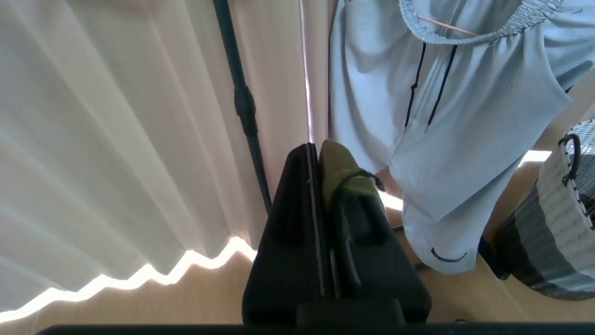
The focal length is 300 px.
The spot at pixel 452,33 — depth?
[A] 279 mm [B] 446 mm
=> B
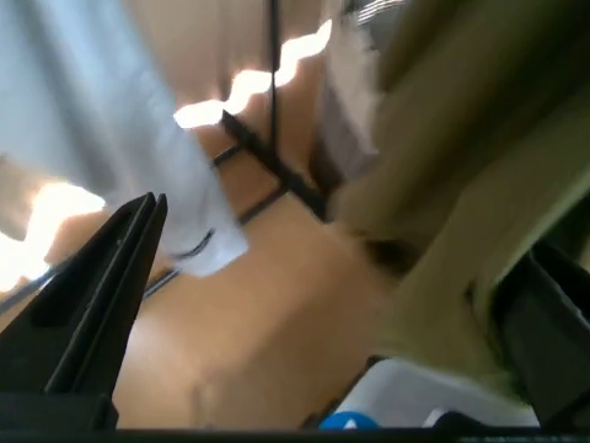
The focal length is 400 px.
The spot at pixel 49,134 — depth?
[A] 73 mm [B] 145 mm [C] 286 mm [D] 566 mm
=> C
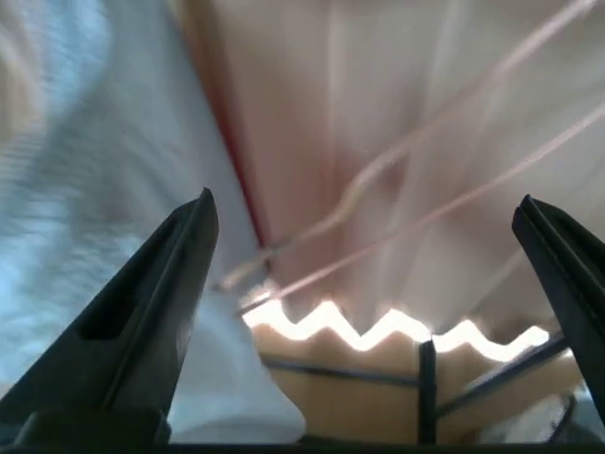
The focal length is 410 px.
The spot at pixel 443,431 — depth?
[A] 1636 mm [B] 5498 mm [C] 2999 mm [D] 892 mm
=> D
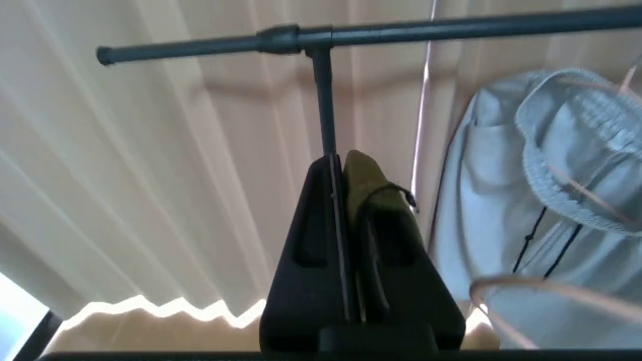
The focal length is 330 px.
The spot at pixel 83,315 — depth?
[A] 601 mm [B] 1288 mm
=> B
